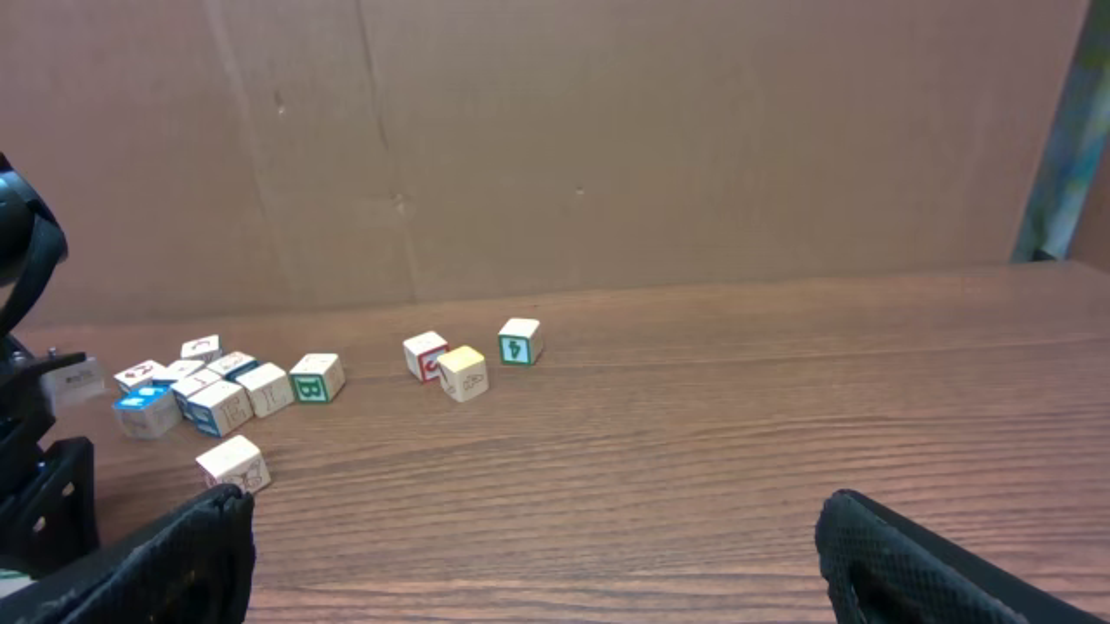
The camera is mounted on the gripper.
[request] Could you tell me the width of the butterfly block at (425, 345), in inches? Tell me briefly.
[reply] The butterfly block at (425, 345) is approximately 1.4 inches in width.
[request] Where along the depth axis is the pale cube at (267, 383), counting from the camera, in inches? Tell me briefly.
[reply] From the viewpoint of this photo, the pale cube at (267, 383) is 17.7 inches away.
